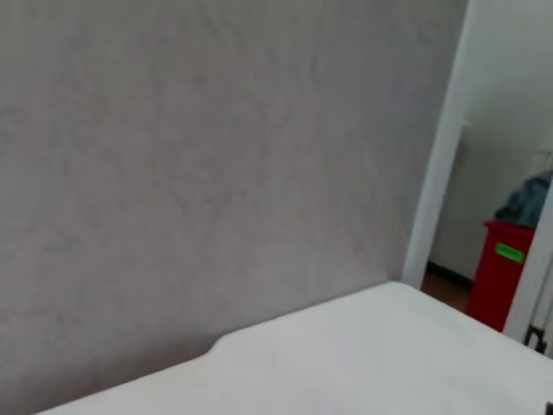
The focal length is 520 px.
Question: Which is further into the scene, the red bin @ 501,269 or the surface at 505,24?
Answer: surface at 505,24

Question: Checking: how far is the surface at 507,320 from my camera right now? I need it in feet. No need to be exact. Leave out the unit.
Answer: 7

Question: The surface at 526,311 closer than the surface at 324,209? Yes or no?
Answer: No

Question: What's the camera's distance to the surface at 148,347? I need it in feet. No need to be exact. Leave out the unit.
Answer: 2

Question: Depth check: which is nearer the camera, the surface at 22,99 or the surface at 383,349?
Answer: surface at 22,99

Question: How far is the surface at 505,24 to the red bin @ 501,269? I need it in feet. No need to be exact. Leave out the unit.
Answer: 5

